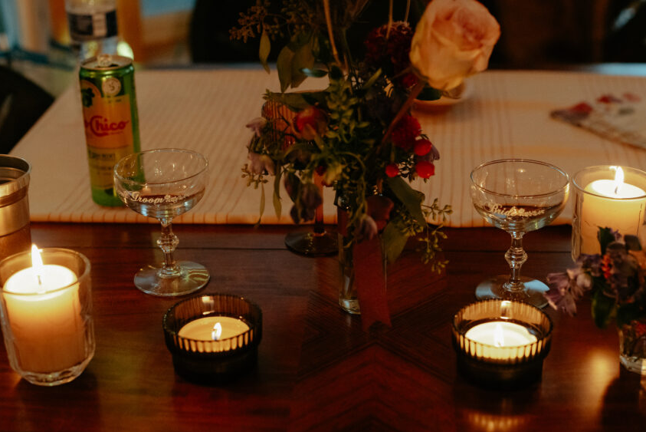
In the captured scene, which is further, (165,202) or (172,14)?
(172,14)

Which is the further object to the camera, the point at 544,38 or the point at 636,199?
the point at 544,38

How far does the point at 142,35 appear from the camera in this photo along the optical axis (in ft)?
10.2

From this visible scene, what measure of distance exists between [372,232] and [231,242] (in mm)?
383

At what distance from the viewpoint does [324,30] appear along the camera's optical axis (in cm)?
79

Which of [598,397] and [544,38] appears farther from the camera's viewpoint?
[544,38]

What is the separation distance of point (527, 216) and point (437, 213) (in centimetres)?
18

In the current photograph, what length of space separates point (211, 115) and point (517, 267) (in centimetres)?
75

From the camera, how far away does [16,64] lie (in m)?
2.33

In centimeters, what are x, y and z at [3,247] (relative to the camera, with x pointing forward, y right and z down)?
(90, -35, 3)

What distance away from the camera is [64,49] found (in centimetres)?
253

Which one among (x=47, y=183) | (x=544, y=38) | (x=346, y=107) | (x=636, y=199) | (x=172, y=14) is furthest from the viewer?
(x=172, y=14)

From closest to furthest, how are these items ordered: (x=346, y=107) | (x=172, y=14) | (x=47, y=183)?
(x=346, y=107), (x=47, y=183), (x=172, y=14)

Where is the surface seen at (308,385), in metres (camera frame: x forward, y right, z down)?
(0.80, -0.01, 0.17)

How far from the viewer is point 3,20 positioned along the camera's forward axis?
7.91 feet

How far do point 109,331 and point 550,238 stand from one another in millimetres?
584

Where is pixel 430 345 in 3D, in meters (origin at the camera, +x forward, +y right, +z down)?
(0.87, 0.11, 0.14)

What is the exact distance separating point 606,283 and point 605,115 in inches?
30.0

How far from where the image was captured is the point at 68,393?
2.63 feet

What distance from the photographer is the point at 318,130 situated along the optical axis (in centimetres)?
80

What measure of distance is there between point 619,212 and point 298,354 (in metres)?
0.39

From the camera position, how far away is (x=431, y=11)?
2.21 ft

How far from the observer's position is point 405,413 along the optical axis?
76 cm
